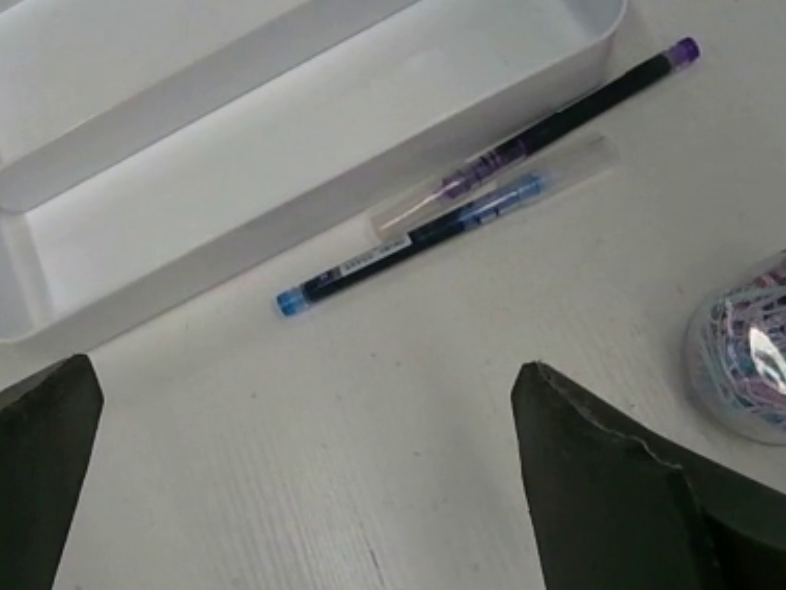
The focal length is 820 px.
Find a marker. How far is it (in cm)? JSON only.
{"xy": [428, 201], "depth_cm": 32.1}
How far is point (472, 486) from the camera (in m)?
0.299
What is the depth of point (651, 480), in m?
0.091
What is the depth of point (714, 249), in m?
0.300
